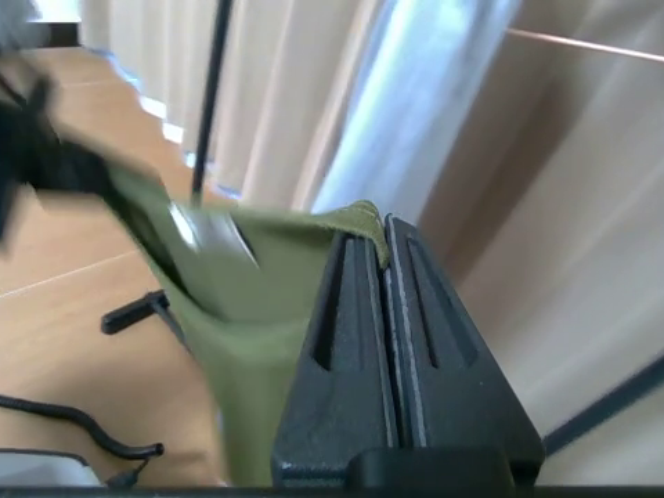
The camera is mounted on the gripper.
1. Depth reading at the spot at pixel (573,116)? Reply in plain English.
Around 23.5 in.
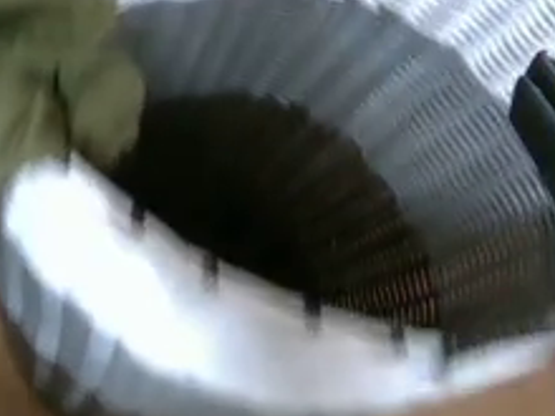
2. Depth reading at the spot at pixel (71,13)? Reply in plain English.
Around 14.2 in.
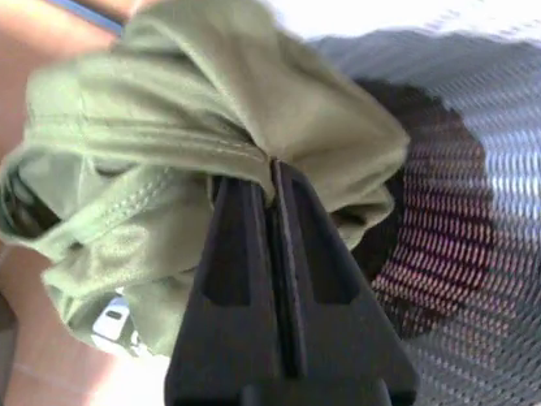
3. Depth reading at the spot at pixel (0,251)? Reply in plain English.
Around 19.7 in.
